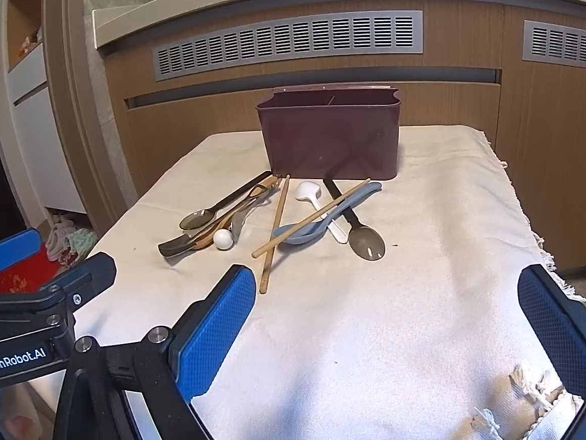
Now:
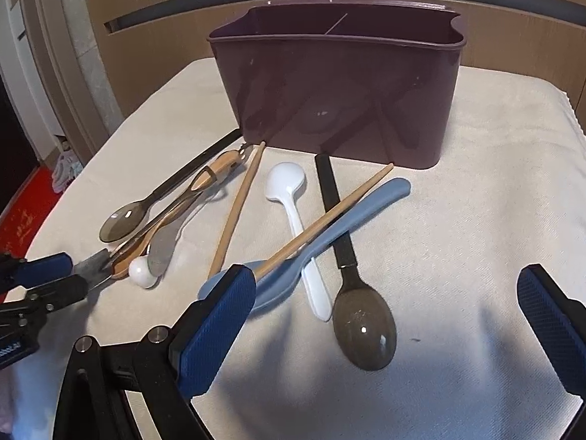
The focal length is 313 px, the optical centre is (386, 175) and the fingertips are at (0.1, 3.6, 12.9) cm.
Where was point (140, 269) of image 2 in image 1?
[223, 235]
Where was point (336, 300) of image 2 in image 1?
[349, 234]
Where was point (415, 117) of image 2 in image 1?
[379, 147]
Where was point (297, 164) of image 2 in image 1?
[314, 182]
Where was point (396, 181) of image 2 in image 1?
[372, 183]
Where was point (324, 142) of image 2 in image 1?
[326, 172]
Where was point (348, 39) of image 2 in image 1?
[341, 106]
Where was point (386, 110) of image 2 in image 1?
[361, 151]
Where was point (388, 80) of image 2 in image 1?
[360, 135]
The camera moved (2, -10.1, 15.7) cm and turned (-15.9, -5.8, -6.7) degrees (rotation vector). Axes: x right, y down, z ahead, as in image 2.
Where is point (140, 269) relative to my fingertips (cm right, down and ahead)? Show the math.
In image 1: (223, 235)
Lens distortion: too large to triangulate
Depth ≈ 15.0 cm
Right of the camera ≈ -16.1 cm
Down from the camera ≈ 6.2 cm
From the fingertips = (right, down, depth) - fingertips = (-16.1, 6.2, 15.0) - (0.1, 3.6, 12.9) = (-16.2, 2.6, 2.1) cm
Between the fingers? no
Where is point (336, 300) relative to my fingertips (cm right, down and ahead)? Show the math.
In image 1: (349, 234)
Lens distortion: small
With the camera's turn undone = (349, 234) rotated by (15.9, 5.8, 6.7) degrees = (380, 144)
Shift in y = 144 - 300 = -156 px
Pixels from centre = 144 - 175 = -31 px
Depth = (focal length × move down - pixels from centre × move ahead) / shift = (313 × (-10.1) - (-31) × 15.7) / (-156) = (-3161.3 - (-486.7)) / (-156) = -2674.6 / (-156) = 17.1 cm
Right of the camera ≈ -2.9 cm
Down from the camera ≈ 7.3 cm
From the fingertips = (right, down, depth) - fingertips = (-2.9, 7.3, 17.1) - (0.1, 3.6, 12.9) = (-3.0, 3.7, 4.2) cm
Between the fingers? no
